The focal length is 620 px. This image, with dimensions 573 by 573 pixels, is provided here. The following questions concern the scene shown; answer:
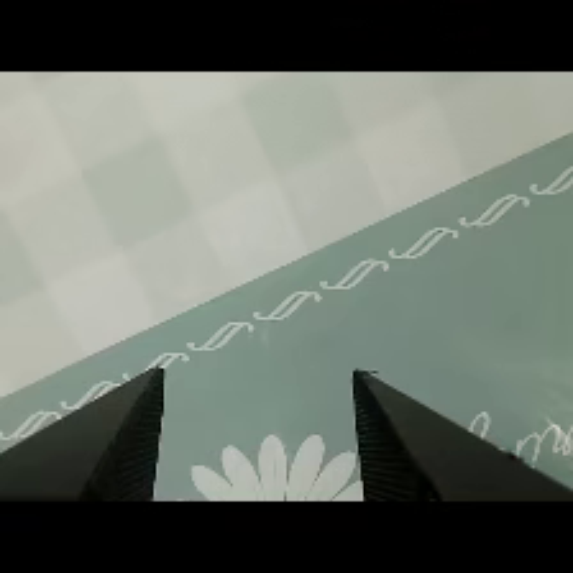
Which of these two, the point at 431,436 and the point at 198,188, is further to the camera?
the point at 198,188

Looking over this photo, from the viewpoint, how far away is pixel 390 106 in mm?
275

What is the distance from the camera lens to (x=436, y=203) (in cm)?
28.6

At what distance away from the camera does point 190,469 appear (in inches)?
12.29

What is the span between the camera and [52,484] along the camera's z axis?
73 millimetres

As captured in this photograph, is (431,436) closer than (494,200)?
Yes

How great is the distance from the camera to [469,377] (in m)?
0.305

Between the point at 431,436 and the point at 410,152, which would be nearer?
the point at 431,436

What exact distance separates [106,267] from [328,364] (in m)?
0.117

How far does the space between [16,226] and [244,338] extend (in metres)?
0.118

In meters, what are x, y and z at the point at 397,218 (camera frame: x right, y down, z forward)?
(0.061, -0.036, 0.287)

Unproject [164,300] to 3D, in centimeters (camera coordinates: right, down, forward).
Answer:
(-4.9, 0.2, 29.3)

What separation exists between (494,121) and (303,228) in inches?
3.90

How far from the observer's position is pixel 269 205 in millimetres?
284

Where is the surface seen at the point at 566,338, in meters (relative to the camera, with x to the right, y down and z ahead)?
(0.147, 0.021, 0.302)

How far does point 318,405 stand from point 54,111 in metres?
0.185

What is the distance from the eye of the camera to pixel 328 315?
29.6 cm

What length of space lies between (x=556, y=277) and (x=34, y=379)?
258mm

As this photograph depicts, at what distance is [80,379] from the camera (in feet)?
0.989

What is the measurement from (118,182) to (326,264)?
103 mm

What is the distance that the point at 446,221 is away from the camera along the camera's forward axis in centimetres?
28.8
